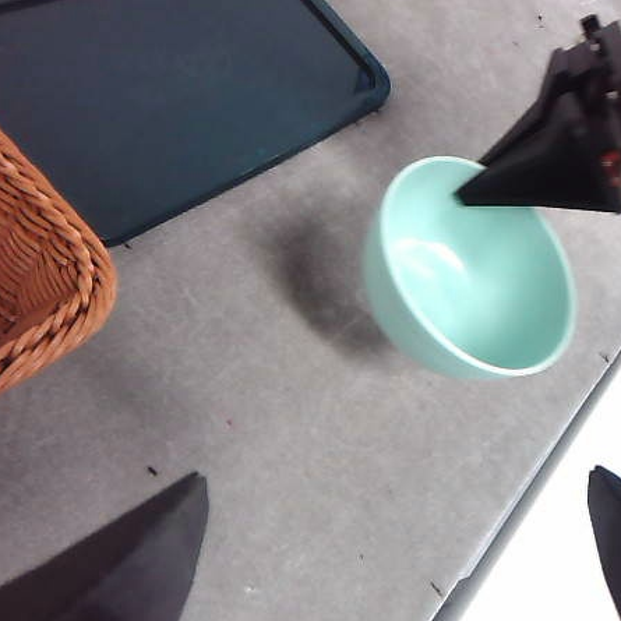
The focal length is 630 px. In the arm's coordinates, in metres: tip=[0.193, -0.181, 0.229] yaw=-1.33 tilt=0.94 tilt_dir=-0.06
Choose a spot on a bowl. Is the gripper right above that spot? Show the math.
Bowl: pixel (473, 285)
Spot straight below the gripper: (230, 614)
Offset right in the picture ~ 0.113 m
Offset up in the picture ~ 0.181 m
Picture right, in the arm's axes = (cos(yaw), sin(yaw)) = (cos(-1.33), sin(-1.33)) = (0.238, -0.971)
Picture up, in the arm's axes = (-sin(yaw), cos(yaw)) = (0.971, 0.238)
Move = offset right * picture right + offset up * picture up = 0.113 * (0.238, -0.971) + 0.181 * (0.971, 0.238) = (0.203, -0.067) m
Target = tip + move = (0.193, -0.181) + (0.203, -0.067) = (0.396, -0.248) m
Length of the move = sqrt(0.203**2 + (-0.067)**2) = 0.214 m
Lined up (within 0.02 m)? 0.214 >= 0.02, so no
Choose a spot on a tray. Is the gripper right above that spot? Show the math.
Tray: pixel (154, 96)
Spot straight below the gripper: (230, 614)
Offset right in the picture ~ -0.086 m
Offset up in the picture ~ 0.281 m
Picture right, in the arm's axes = (cos(yaw), sin(yaw)) = (cos(-1.33), sin(-1.33)) = (0.238, -0.971)
Picture up, in the arm's axes = (-sin(yaw), cos(yaw)) = (0.971, 0.238)
Move = offset right * picture right + offset up * picture up = -0.086 * (0.238, -0.971) + 0.281 * (0.971, 0.238) = (0.252, 0.150) m
Target = tip + move = (0.193, -0.181) + (0.252, 0.150) = (0.445, -0.031) m
Length of the move = sqrt(0.252**2 + 0.150**2) = 0.293 m
Lined up (within 0.02 m)? 0.293 >= 0.02, so no
